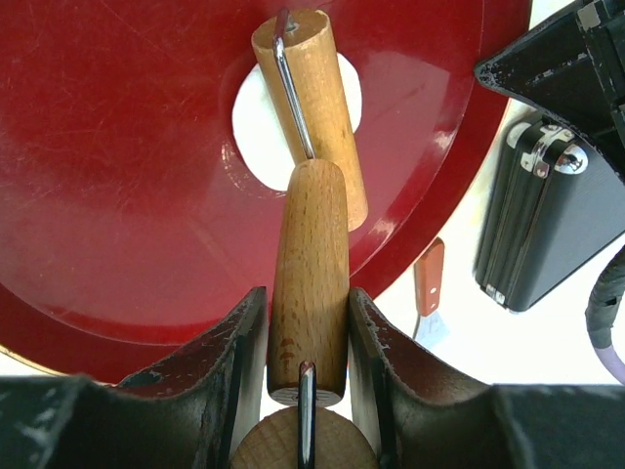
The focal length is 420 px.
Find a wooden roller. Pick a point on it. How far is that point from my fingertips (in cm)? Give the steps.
Where the fingertips would meet: at (306, 295), depth ≈ 14.9 cm
Wooden roller: at (307, 334), depth ≈ 12.3 cm
Forward = object depth − fingertip depth = 12.3 − 14.9 = -2.6 cm
Right of the fingertips ≈ 0.1 cm
Down from the fingertips ≈ 0.8 cm
Straight-line distance = √(forward² + right² + down²) = √((-2.6)² + 0.1² + 0.8²) = 2.7 cm
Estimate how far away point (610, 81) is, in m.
0.191
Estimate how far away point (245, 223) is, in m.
0.238
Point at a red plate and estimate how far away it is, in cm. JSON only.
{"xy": [103, 246], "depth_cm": 19.6}
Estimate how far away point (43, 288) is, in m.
0.190
